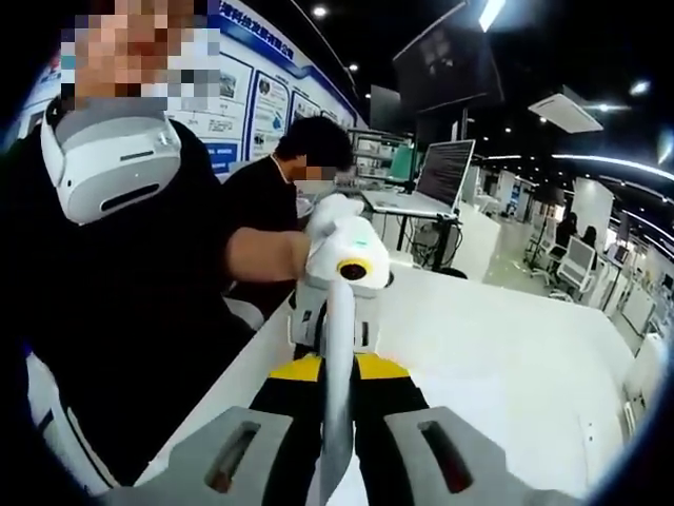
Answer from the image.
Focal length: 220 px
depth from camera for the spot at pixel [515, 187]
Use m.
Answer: 3.76
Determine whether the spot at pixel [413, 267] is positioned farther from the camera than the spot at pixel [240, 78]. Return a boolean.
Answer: false
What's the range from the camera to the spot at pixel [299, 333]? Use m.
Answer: 0.20
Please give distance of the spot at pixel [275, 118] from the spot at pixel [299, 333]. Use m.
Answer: 2.50
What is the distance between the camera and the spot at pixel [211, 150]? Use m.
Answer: 1.35
